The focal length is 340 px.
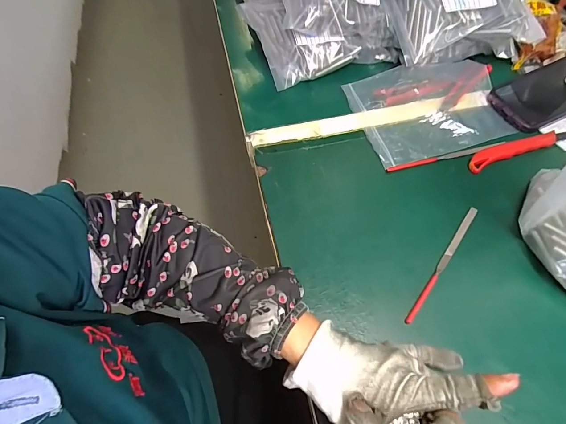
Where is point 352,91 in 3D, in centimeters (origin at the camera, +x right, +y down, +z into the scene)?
(9.7, -16.9, 47.6)

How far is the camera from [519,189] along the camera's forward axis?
386mm

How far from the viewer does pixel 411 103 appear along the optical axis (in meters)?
0.466

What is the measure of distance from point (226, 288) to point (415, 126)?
0.328 metres

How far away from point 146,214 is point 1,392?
0.166 m

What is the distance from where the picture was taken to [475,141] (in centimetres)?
42.9

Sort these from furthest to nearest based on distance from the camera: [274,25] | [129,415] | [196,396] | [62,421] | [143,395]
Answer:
[274,25] > [196,396] > [143,395] > [129,415] > [62,421]

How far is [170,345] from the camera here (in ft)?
1.403

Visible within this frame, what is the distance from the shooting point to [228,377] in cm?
55.5

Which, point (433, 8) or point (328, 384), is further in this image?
point (433, 8)

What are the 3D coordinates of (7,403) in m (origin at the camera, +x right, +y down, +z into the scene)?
(-0.127, 0.089, 0.157)

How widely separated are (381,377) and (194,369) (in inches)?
11.38

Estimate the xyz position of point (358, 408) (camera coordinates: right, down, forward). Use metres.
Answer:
(0.049, 0.127, 0.220)

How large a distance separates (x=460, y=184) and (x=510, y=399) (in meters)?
0.222

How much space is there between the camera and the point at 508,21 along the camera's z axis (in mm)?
456

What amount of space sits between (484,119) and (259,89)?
0.315 metres

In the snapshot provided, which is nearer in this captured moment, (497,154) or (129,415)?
(129,415)

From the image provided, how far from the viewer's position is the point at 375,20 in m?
0.482

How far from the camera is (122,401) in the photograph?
23.4cm

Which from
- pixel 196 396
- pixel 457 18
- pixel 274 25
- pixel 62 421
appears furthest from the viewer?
pixel 274 25

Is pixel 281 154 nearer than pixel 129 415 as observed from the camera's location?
No

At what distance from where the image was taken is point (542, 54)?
50.7 cm

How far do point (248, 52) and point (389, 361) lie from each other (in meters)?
0.544
